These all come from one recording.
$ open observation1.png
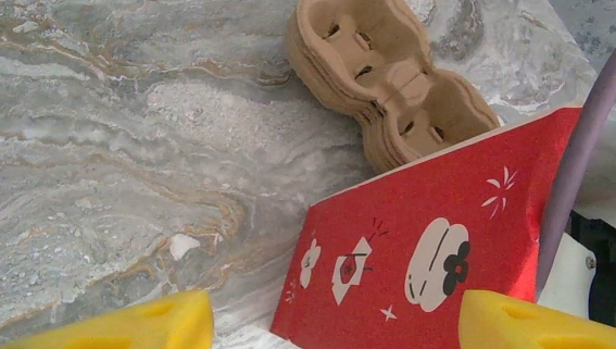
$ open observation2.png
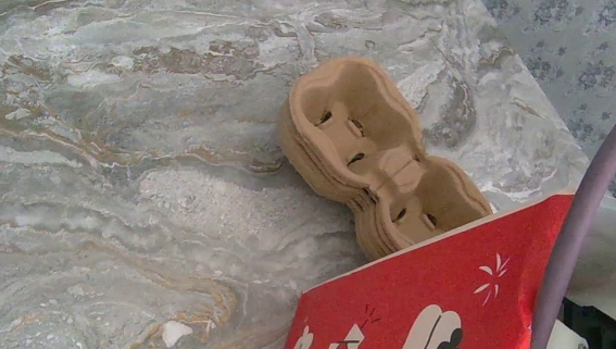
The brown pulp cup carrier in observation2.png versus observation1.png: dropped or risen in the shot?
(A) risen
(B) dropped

(B)

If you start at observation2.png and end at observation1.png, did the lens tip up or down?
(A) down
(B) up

(A)

